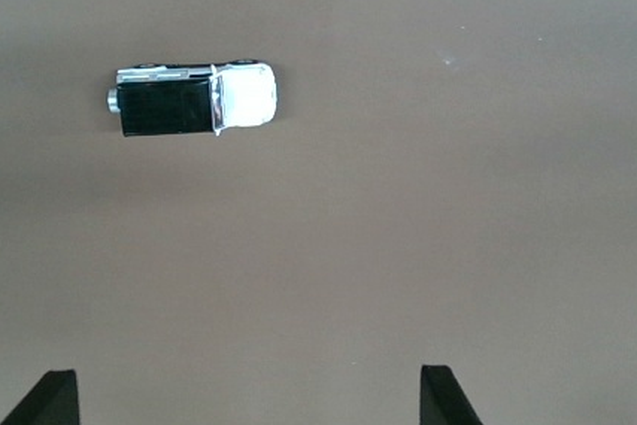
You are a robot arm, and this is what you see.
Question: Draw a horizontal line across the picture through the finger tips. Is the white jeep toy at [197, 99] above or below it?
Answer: Above.

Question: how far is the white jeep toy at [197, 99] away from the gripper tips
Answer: About 312 mm.

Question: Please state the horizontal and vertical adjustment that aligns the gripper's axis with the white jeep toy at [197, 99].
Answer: Left 62 mm, up 84 mm.

